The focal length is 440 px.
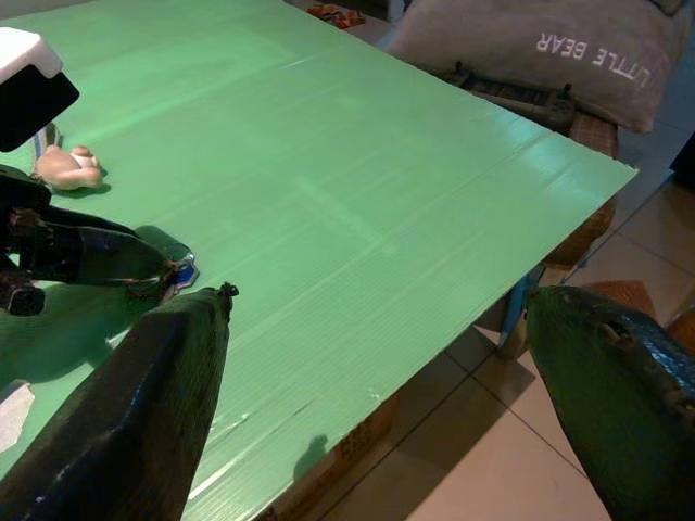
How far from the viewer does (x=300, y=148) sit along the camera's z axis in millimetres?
354

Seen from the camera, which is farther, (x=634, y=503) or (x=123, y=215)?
(x=123, y=215)

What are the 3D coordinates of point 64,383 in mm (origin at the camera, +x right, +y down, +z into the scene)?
(-144, 66, 221)

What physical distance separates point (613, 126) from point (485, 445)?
1.735 feet

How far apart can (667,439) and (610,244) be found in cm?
104.2

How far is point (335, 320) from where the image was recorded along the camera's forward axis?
0.802 ft

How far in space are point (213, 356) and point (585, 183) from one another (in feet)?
1.050

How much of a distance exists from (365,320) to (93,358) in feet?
0.480

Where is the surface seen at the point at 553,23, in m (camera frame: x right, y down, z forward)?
(0.285, -0.321, 0.602)

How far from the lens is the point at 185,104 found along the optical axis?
1.296ft

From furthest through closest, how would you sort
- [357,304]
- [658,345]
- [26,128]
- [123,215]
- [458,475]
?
[458,475] > [123,215] > [357,304] > [26,128] > [658,345]

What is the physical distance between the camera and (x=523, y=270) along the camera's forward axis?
0.878ft

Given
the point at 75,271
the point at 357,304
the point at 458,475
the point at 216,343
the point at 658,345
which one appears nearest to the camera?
the point at 658,345

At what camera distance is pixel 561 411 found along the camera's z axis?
8.8cm

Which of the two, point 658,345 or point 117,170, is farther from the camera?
point 117,170

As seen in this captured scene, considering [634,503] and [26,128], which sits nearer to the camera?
[634,503]

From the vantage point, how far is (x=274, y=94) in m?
0.410

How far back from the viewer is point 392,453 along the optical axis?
2.393 feet

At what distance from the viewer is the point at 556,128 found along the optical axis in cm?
57.2

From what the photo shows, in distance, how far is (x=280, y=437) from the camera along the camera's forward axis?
20.4 cm

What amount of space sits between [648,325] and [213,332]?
79 mm

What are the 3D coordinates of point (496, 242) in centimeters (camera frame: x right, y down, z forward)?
(9.7, -0.8, 28.3)

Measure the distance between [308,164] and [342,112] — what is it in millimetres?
82
